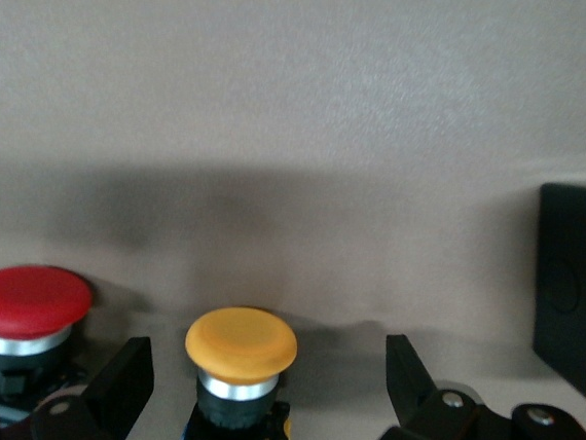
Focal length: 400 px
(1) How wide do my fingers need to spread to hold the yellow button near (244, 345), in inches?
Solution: 1.5
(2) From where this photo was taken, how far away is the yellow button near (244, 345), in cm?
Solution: 13.4
